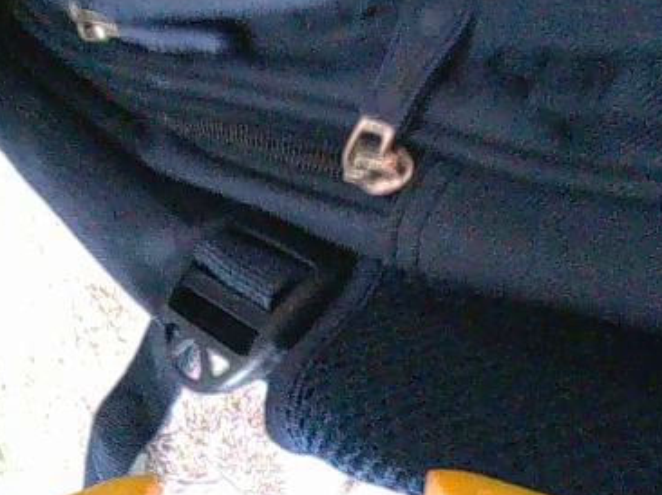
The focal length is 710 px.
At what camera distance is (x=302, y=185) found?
0.15m

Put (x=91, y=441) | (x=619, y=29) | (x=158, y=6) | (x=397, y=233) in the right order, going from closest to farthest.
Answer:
(x=619, y=29), (x=397, y=233), (x=158, y=6), (x=91, y=441)

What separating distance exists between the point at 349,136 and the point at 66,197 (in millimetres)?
78

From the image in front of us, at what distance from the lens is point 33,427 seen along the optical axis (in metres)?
0.27

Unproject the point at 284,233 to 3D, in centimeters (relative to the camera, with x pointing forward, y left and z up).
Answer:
(15.0, 1.0, 0.3)

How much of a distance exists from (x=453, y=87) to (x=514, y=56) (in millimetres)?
12

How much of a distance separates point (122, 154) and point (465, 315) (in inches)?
3.83

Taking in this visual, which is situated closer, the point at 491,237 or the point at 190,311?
the point at 491,237

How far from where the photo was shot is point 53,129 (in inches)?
7.21

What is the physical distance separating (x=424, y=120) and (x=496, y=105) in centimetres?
1.4

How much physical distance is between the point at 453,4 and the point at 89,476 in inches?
8.01

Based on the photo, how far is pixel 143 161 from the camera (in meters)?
0.17

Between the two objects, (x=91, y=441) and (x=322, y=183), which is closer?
(x=322, y=183)

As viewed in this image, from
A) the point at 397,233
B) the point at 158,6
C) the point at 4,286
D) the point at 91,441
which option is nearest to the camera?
the point at 397,233

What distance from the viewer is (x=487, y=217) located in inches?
5.01

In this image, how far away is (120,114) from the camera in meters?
0.18

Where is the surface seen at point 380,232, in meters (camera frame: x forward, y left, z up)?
(0.137, -0.009, 0.003)

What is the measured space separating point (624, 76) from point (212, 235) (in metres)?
0.09

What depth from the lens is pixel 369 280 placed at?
0.14m

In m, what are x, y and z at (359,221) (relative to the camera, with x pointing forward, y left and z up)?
(0.139, -0.005, 0.005)

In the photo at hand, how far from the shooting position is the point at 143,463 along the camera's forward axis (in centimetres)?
23.7

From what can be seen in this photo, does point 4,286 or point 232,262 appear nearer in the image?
point 232,262

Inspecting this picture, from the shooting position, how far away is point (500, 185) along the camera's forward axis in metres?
0.13
